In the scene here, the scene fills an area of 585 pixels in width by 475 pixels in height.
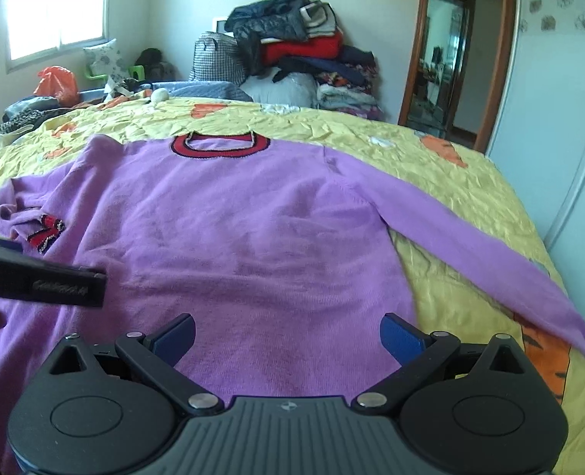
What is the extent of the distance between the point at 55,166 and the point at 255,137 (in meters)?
0.387

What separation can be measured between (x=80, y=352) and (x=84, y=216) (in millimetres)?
287

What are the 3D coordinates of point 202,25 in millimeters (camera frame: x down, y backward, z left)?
(-2066, -2132, 857)

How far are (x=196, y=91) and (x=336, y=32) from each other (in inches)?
52.43

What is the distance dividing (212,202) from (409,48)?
2347 millimetres

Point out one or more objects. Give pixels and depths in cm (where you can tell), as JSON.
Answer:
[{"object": "yellow bedspread", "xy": [465, 176], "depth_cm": 44.9}, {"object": "red striped cuff", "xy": [46, 234], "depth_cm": 23.5}, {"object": "red collar", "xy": [220, 146], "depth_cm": 44.2}, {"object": "orange bag", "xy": [56, 81]}, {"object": "checked bag", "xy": [215, 58], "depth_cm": 164.8}, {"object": "purple sweater", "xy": [234, 230], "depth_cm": 27.8}]

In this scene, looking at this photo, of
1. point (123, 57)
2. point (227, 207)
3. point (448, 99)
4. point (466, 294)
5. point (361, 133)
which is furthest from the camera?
point (448, 99)

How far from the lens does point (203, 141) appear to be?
1.497 feet

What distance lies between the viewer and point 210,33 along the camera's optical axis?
1.578m

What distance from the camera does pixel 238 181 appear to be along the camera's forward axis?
1.154 feet

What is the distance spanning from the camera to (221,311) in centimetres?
20.1

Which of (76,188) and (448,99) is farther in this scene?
(448,99)

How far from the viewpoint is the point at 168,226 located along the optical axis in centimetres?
27.6

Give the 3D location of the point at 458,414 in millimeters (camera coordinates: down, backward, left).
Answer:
(37, -45, -36)

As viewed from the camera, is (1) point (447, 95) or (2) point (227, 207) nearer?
(2) point (227, 207)

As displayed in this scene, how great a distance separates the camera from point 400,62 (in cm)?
190.2

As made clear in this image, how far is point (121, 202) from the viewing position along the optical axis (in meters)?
0.302

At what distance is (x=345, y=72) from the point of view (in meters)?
1.768
